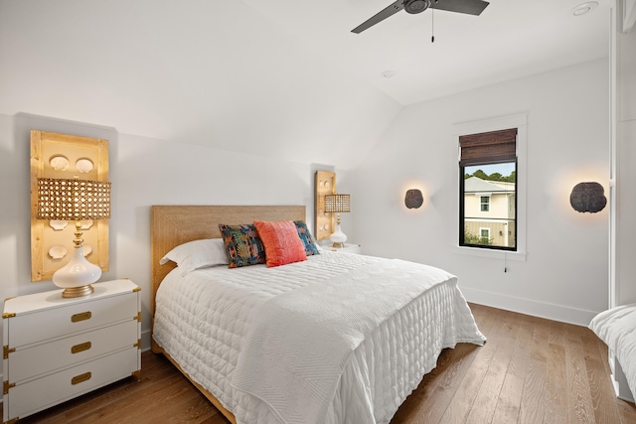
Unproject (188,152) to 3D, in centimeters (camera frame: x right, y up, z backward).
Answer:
(-126, 58, -281)

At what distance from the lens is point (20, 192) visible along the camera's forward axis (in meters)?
1.93

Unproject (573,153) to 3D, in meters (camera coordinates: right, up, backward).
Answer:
(2.68, 0.61, -3.02)

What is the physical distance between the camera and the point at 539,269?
3242mm

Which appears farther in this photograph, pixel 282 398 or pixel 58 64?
pixel 58 64

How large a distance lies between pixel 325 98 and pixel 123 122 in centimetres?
199

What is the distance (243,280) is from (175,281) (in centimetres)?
64

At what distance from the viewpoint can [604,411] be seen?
1745 mm

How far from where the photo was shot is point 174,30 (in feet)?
6.59

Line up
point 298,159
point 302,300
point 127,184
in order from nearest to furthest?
point 302,300 < point 127,184 < point 298,159

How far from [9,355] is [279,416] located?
1558 mm

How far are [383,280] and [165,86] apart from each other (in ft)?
7.36

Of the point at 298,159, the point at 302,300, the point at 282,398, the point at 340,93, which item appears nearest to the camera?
the point at 282,398

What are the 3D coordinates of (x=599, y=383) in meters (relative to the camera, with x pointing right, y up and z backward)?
(1.96, -1.19, -2.01)

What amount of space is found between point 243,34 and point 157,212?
5.38 ft

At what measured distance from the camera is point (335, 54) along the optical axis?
2.77 metres

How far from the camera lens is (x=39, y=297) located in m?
1.88

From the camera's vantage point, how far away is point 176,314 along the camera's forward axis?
2137 millimetres

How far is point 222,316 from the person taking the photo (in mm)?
1730

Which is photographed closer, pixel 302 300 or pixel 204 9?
pixel 302 300

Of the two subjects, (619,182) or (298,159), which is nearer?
(619,182)

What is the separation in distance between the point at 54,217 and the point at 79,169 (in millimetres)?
542

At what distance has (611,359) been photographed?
209 cm
